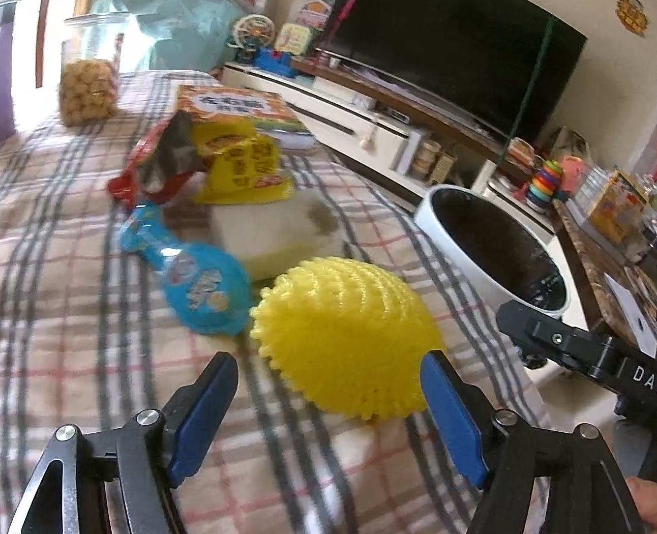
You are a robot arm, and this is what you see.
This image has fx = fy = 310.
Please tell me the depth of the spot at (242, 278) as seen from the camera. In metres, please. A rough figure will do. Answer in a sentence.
Relative to the camera, the spot at (242, 278) sits at a depth of 0.16 metres.
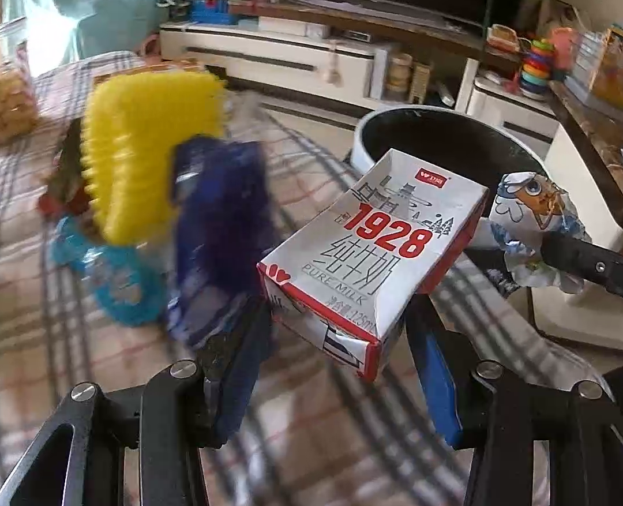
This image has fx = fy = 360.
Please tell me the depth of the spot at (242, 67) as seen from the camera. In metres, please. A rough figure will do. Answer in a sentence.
Relative to the camera, the spot at (242, 67) sits at a depth of 1.46 metres.
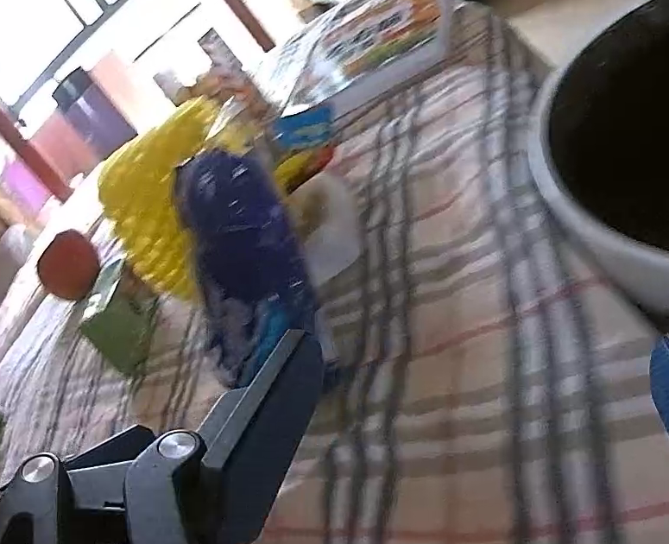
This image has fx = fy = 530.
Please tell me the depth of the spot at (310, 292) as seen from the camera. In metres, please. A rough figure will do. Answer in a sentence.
Relative to the camera, the spot at (310, 292) sits at a depth of 0.22 metres.
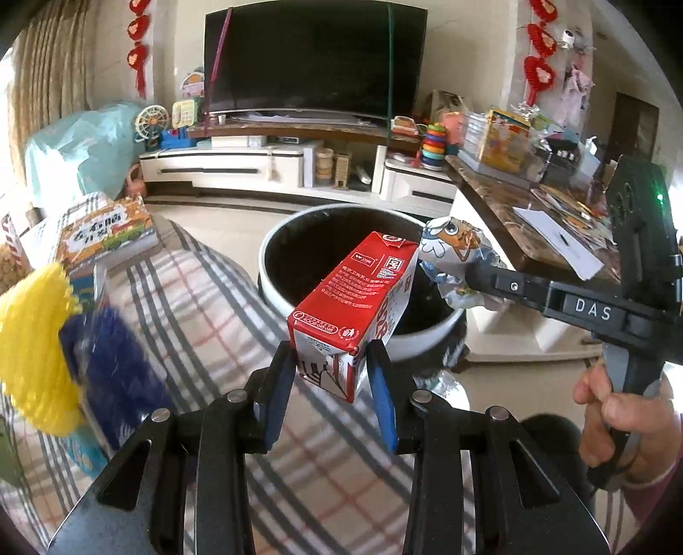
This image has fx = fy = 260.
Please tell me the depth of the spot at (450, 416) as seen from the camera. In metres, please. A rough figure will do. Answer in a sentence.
Relative to the camera, the spot at (450, 416) sits at a depth of 0.07 metres.
